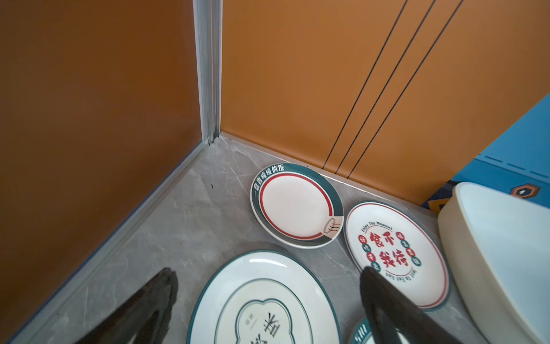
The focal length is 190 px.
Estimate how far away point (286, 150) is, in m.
0.554
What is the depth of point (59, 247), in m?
0.240
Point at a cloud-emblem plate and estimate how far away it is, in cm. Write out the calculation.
Position in the image: (261, 297)
Edges: (200, 297), (327, 297)
Span in the image = 327 - 200 = 127 px
True span: about 18.7 cm
Distance = focal length * true span / span in the image = 190 * 18.7 / 127 = 28.0 cm
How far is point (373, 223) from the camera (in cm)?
42.9
